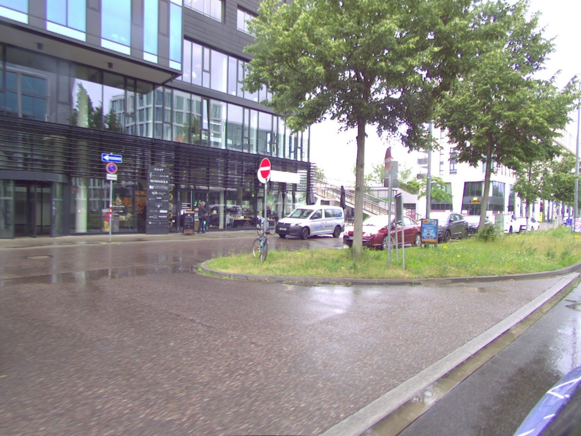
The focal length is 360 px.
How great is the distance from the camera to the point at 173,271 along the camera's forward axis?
8.81 meters

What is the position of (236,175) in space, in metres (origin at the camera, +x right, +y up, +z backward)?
(-4.30, 3.19, -28.03)

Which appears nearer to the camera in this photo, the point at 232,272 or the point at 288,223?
the point at 232,272

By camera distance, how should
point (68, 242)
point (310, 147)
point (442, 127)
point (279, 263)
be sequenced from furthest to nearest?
point (310, 147)
point (442, 127)
point (68, 242)
point (279, 263)

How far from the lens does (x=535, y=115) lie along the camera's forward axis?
47.1 ft

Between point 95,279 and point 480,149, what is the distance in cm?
1751

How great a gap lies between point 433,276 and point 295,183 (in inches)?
774

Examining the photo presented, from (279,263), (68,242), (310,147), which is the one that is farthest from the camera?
(310,147)

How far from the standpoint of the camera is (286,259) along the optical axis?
10.7 metres

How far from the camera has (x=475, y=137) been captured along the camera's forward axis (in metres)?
15.9

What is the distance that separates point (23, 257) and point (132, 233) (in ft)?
27.7

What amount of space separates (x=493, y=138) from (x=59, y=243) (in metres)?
19.2

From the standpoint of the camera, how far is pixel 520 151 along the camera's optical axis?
1526 cm

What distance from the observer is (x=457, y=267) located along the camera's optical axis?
29.4 feet

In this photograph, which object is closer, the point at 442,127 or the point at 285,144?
the point at 442,127

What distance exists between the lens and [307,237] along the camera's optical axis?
19.4m

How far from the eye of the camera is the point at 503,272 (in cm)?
872

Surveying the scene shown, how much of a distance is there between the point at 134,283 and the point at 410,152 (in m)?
15.0

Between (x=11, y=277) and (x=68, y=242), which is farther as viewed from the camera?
(x=68, y=242)

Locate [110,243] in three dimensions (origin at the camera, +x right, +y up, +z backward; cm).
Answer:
(-719, -101, -1403)

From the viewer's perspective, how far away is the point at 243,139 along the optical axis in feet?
77.9

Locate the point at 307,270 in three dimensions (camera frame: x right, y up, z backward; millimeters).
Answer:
(369, -1182, -8442)

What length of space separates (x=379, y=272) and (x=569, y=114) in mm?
14680
